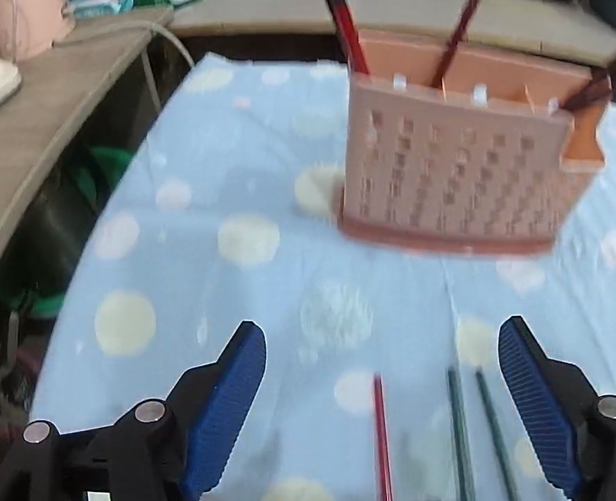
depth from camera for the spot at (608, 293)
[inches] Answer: roughly 11.4 inches
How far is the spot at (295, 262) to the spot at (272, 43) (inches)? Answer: roughly 16.5 inches
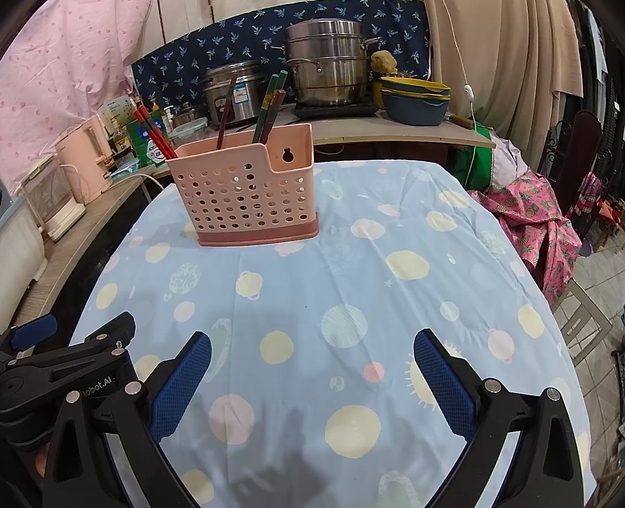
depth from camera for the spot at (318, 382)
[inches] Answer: roughly 8.1 inches
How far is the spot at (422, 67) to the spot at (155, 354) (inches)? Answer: roughly 49.8 inches
